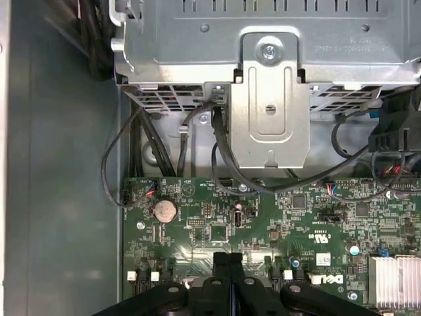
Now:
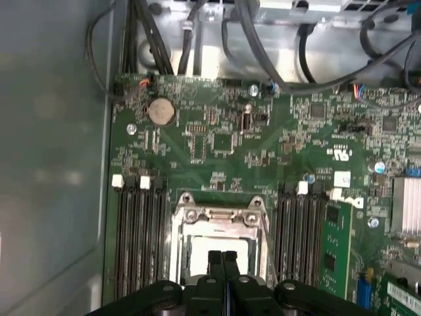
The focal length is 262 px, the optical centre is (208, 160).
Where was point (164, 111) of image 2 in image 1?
[167, 211]
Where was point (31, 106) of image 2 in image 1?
[66, 261]
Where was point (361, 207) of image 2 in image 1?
[341, 282]
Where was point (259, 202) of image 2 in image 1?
hidden
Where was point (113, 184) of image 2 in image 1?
[128, 278]
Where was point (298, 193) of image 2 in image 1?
[285, 278]
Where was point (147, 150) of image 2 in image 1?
[154, 242]
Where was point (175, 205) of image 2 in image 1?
hidden
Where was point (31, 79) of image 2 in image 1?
[66, 241]
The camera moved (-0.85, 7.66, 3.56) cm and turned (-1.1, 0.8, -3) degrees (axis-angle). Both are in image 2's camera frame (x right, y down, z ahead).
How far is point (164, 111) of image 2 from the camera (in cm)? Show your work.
In image 1: (167, 211)
Lens distortion: small
Without the rotation = (167, 211) rotated by (1.1, -0.8, 3) degrees = (161, 204)
Shift in y = 204 - 111 = 93 px
Pixels from centre = 204 - 160 = 44 px
Depth = (focal length * move down - pixels from centre * move ahead) / shift = (262 * 7.66 - 44 * 3.56) / 93 = (2006.92 - 156.64) / 93 = 1850.28 / 93 = 19.9 cm
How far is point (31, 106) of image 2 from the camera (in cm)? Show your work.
In image 1: (66, 261)
Lens distortion: small
Without the rotation = (66, 261) rotated by (1.1, -0.8, 3) degrees = (57, 248)
Shift in y = 248 - 106 = 142 px
Pixels from centre = 248 - 160 = 88 px
Depth = (focal length * move down - pixels from centre * move ahead) / shift = (262 * 7.66 - 88 * 3.56) / 142 = (2006.92 - 313.28) / 142 = 1693.64 / 142 = 11.9 cm
